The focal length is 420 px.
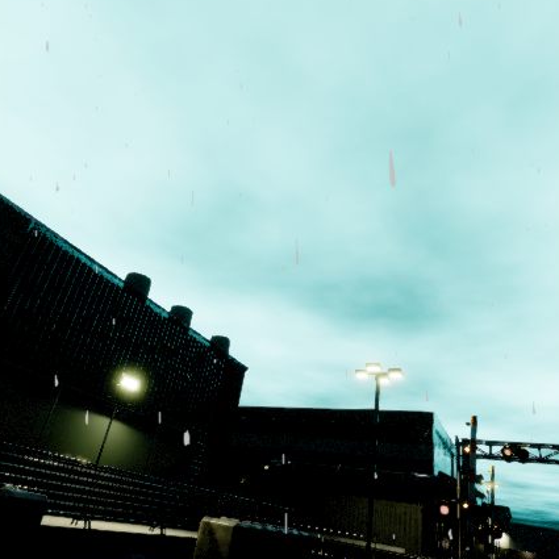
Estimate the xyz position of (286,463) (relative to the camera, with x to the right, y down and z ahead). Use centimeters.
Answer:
(49, 1490, 3157)

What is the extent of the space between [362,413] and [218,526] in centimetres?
2560

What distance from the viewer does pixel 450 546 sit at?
107 feet

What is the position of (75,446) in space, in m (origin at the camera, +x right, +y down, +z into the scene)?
(-4.33, 3.68, 8.61)

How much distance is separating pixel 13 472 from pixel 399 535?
74.1 feet

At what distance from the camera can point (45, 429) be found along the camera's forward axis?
8.09m

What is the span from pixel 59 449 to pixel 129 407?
1.86 meters

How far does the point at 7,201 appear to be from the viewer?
7.89m

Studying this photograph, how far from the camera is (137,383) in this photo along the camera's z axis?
994 cm

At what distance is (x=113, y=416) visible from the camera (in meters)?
9.52

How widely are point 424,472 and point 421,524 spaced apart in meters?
5.76

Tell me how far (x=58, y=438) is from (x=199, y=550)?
3.82 meters

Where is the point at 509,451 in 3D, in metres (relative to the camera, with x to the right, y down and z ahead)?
(14.29, 11.09, 25.08)

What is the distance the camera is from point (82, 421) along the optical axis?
8837 mm

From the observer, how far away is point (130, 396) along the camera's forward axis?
9.92m

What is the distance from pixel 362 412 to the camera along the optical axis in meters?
32.4

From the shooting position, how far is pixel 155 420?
1061cm
